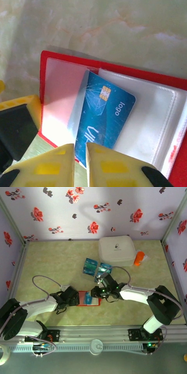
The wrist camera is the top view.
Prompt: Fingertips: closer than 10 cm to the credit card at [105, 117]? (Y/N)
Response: Y.

